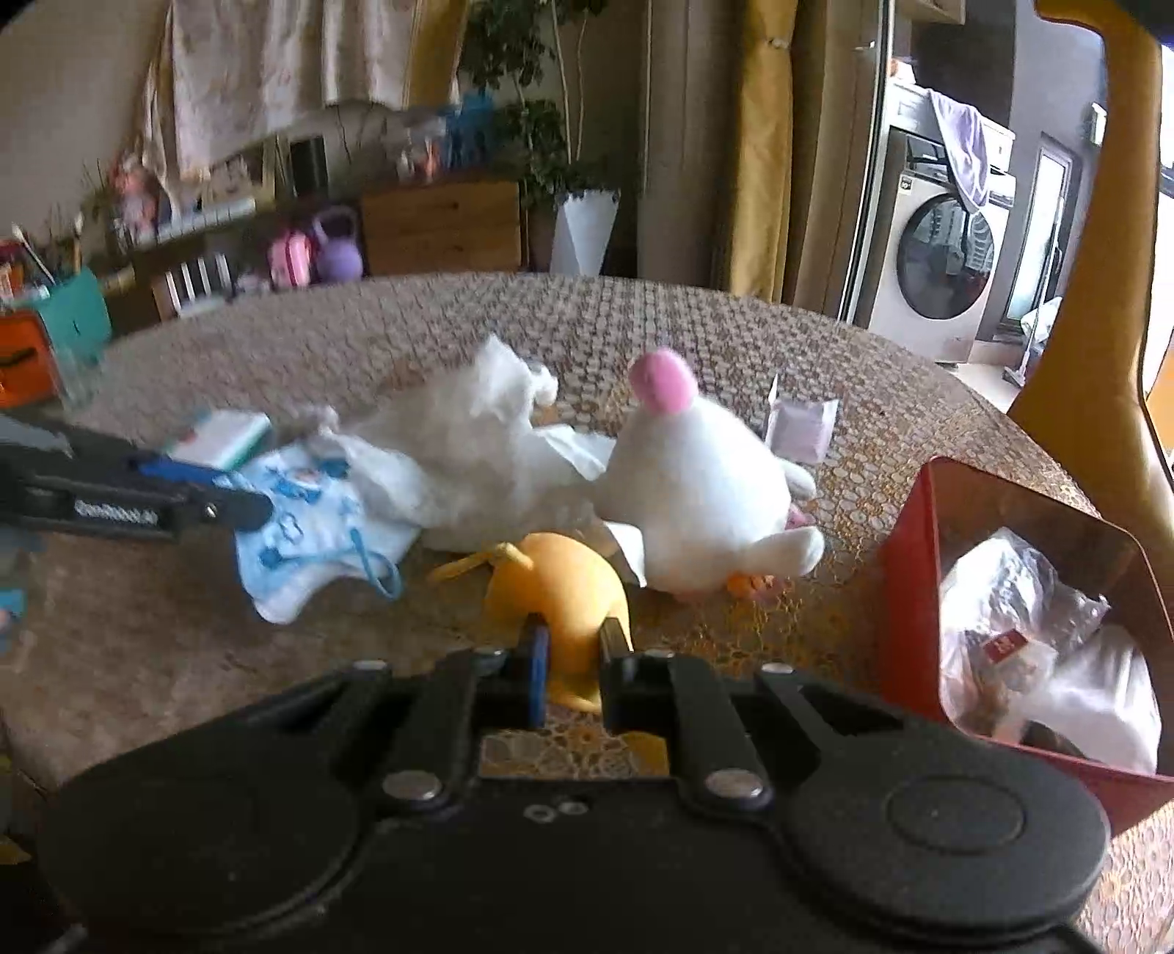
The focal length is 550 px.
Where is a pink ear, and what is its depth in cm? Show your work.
Position in the image: (662, 379)
Opposite edges: (649, 353), (678, 412)
Size in pixels = √((678 - 649)² + (412 - 353)²) = 66 px
Actual size ≈ 2.8 cm
Depth = focal length · actual size / size in pixels = 550 · 2.8 / 66 = 23.3 cm
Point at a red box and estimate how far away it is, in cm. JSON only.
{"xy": [955, 505], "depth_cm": 26.1}
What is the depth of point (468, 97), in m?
1.377
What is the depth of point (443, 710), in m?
0.079
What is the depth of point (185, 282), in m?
1.476
